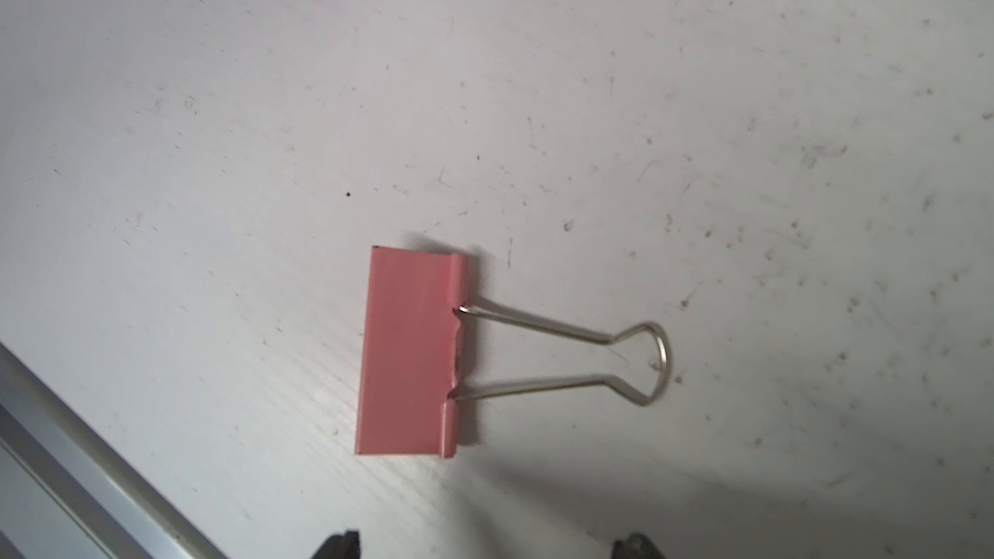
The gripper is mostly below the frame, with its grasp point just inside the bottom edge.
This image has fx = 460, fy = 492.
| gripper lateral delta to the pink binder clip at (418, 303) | Left by 18 millimeters |
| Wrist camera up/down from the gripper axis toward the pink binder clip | Up |
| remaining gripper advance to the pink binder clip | 48 millimeters |
